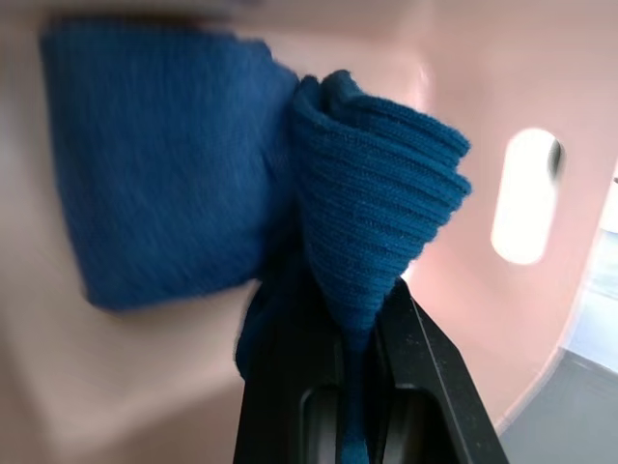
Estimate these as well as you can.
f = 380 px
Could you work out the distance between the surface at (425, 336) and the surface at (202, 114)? 62 millimetres
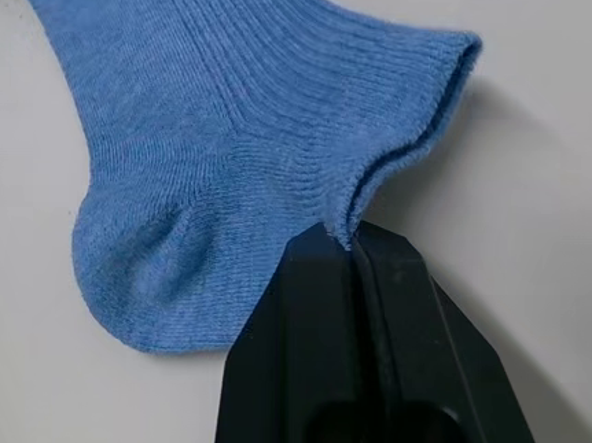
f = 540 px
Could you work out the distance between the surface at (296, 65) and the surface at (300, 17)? 13 millimetres
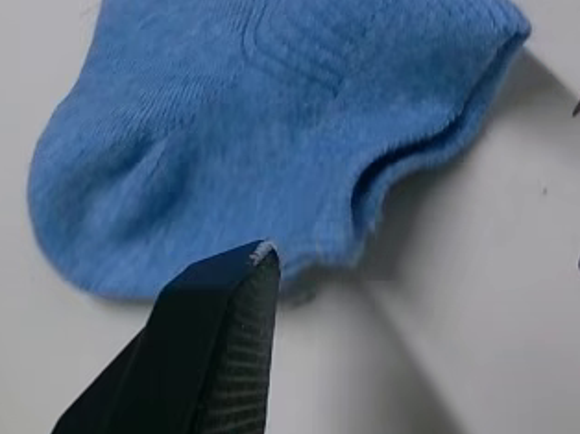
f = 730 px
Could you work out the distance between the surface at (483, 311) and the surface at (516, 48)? 45 millimetres
